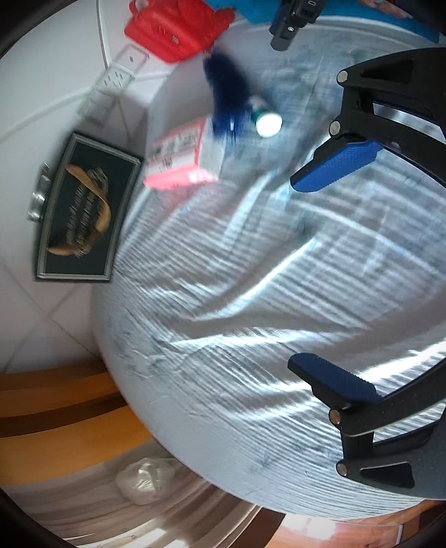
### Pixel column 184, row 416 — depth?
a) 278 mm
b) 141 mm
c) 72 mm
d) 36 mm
a

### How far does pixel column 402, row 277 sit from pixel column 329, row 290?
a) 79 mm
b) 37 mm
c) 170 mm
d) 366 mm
a

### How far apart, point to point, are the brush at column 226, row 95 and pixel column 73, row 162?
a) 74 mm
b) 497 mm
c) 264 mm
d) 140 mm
c

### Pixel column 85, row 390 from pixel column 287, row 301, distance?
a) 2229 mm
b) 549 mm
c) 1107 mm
b

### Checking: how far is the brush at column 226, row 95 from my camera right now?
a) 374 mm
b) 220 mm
b

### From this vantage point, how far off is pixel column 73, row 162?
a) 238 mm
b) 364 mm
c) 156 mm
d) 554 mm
a

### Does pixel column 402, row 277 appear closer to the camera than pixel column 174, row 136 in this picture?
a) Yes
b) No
a

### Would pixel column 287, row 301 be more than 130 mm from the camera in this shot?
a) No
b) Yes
b

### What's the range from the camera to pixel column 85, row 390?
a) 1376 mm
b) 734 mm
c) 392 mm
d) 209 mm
c

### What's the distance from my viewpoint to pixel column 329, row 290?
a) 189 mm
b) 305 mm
a

